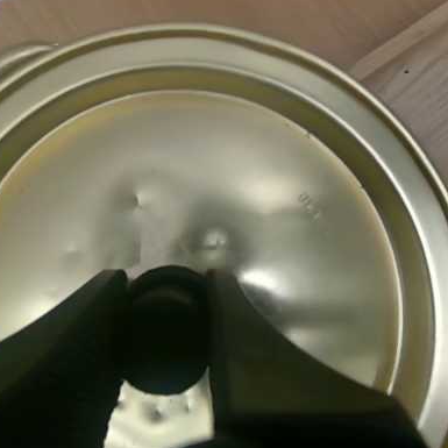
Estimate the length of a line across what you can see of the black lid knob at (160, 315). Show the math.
Real size ≈ 3.0 cm
Opposite edges: (160, 268), (160, 395)
Apparent size = 395 - 268 = 127 px
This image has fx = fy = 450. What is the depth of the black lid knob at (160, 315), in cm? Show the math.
Distance = focal length * real size / apparent size = 450 * 3.0 / 127 = 10.6 cm
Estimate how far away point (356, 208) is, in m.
0.140
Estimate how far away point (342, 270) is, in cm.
13.8
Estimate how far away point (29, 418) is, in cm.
6.5
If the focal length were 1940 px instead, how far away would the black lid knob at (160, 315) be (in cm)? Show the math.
Distance = focal length * real size / apparent size = 1940 * 3.0 / 127 = 45.8 cm
